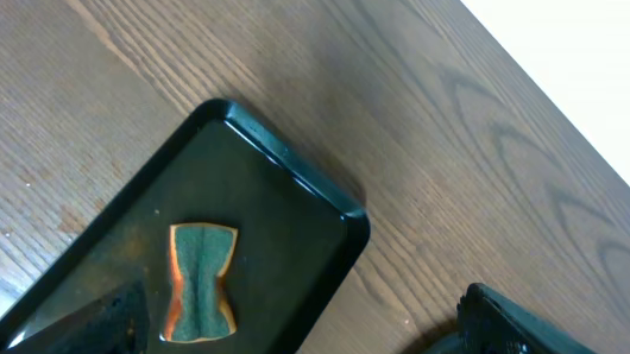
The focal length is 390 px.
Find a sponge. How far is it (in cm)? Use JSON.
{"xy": [200, 321], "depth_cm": 30.2}
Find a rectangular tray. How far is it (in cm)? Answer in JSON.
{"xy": [224, 176], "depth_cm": 35.4}
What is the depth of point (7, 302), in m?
0.29
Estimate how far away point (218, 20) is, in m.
0.38
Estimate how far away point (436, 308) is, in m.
0.40
